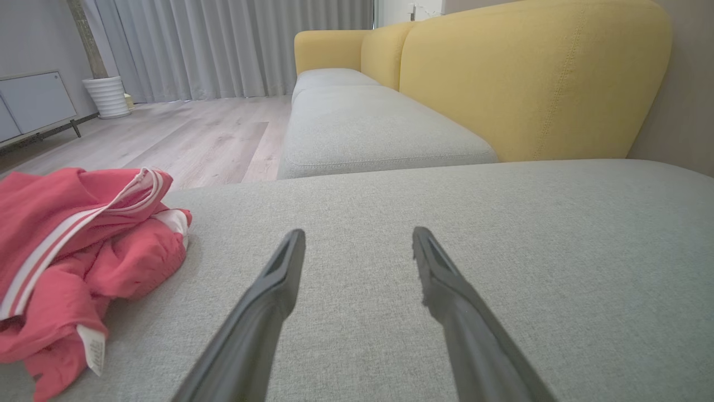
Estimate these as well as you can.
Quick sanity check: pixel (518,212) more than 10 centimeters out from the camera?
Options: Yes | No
Yes
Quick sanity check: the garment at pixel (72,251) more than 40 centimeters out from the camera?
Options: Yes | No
No
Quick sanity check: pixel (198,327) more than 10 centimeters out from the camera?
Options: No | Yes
Yes
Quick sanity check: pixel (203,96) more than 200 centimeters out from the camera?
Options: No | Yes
Yes
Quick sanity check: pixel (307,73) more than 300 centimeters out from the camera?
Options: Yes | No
No
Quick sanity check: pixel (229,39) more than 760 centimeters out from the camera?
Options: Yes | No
No
